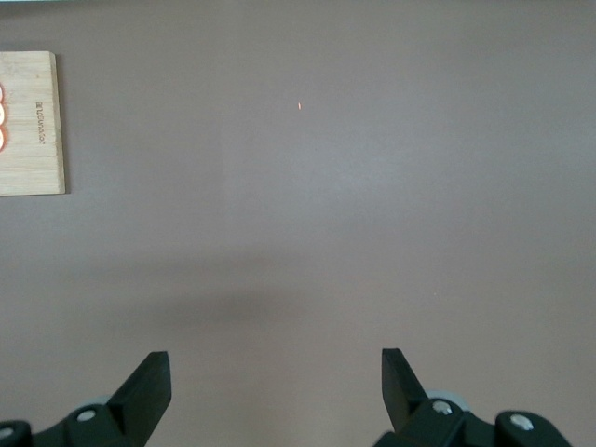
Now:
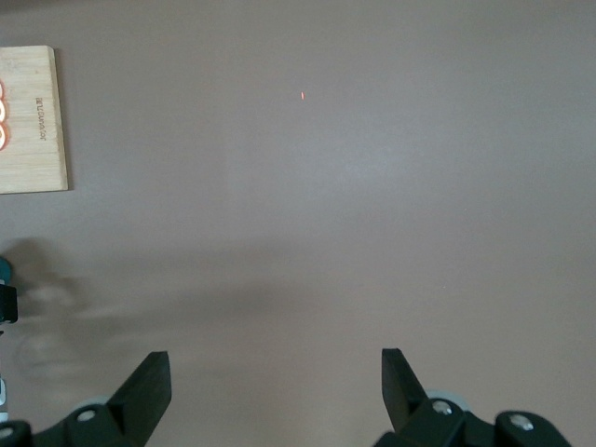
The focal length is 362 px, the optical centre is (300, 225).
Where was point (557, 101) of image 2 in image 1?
[542, 117]
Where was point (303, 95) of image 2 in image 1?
[300, 105]
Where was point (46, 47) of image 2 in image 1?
[47, 53]
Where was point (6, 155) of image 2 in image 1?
[4, 157]
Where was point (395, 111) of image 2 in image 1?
[389, 123]
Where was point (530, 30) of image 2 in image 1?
[517, 49]
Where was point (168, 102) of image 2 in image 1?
[167, 109]
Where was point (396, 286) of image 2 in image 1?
[388, 293]
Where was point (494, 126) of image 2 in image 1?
[483, 139]
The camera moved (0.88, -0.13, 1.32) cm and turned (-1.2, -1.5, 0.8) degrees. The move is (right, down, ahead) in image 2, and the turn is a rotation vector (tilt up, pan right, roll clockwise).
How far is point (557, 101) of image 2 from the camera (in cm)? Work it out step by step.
Match in image 1: (542, 117)
Lens distortion: small
Corrected for the turn = (542, 117) rotated by (1.2, 1.5, -0.8) degrees = (556, 103)
Parallax in y = 103 − 101 = 2 px, too small to triangulate
Depth ≈ 60.1 cm
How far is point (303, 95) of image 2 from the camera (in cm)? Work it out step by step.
Match in image 1: (300, 105)
Lens distortion: small
Corrected for the turn = (300, 105) rotated by (1.2, 1.5, -0.8) degrees = (308, 96)
Parallax in x = 308 − 303 = 5 px, too small to triangulate
Depth ≈ 60.4 cm
